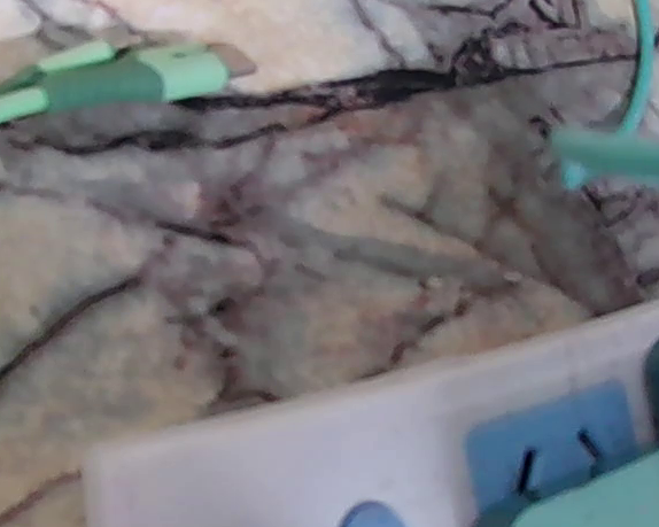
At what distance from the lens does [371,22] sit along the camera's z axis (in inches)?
5.72

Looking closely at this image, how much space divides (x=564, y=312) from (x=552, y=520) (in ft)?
0.245

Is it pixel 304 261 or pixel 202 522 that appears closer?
pixel 202 522

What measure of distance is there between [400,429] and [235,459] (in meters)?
0.023

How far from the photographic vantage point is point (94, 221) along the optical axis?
12.1cm

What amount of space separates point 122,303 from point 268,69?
4.9 centimetres

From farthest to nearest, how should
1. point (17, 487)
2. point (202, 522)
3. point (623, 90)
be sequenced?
point (623, 90)
point (17, 487)
point (202, 522)

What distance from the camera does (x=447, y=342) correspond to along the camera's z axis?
0.473 feet

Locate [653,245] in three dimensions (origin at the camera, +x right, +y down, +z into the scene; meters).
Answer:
(0.077, -0.005, 0.170)

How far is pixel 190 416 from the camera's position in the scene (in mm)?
124

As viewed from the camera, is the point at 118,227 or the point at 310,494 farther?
the point at 118,227

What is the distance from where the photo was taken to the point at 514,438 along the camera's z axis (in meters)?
0.108

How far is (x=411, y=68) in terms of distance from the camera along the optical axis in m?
0.147

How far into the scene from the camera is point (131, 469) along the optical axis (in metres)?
0.091

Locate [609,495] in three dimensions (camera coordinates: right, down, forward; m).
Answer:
(0.036, 0.029, 0.089)

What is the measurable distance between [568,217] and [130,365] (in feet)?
0.315

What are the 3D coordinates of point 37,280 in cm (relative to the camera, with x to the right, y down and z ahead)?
(-4.6, 0.2, 11.6)

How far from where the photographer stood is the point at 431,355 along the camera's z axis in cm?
14.3

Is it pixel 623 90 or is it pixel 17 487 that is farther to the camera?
pixel 623 90

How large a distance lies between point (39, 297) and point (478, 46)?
10.1 centimetres

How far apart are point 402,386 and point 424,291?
40mm

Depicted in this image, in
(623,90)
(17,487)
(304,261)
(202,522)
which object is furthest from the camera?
(623,90)

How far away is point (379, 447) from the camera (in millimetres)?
102
